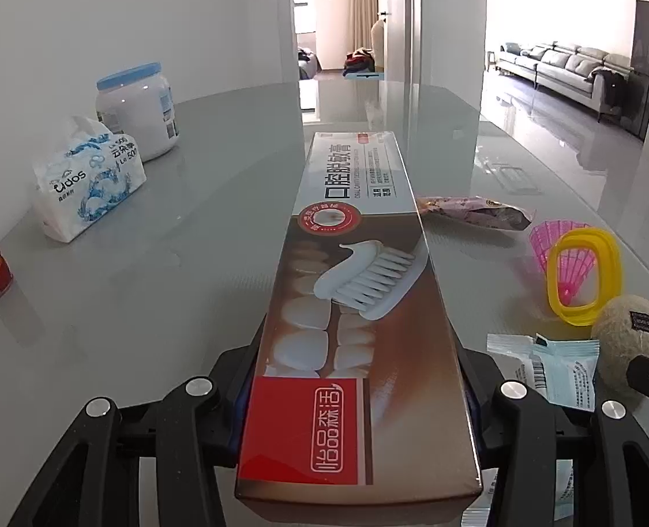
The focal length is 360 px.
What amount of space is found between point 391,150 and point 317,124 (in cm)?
47.0

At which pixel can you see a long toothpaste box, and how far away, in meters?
(357, 307), 0.102 meters

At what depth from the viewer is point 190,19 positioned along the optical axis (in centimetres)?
125.9

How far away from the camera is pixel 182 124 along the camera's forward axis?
2.341 ft

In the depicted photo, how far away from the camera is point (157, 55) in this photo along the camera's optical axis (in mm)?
1146

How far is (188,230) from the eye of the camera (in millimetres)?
360

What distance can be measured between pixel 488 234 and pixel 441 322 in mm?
258

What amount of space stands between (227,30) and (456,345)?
2039 mm

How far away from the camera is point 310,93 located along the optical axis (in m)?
0.844

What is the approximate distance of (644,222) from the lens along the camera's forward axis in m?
1.525

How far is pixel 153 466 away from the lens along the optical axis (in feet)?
0.548

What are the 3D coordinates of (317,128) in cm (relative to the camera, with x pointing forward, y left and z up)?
(59.5, 1.6, 23.8)

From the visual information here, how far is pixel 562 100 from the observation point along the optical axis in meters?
3.765

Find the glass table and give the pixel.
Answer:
(126, 319)

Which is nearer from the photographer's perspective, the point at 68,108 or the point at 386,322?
the point at 386,322

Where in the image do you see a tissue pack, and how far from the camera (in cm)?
(86, 186), 36.0 cm

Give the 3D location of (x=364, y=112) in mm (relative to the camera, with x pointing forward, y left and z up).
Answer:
(668, -79, 306)

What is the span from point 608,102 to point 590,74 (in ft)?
2.076

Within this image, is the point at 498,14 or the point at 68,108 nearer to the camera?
the point at 68,108

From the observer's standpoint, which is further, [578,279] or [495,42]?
[495,42]

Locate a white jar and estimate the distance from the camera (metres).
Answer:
[141, 117], 0.484 metres
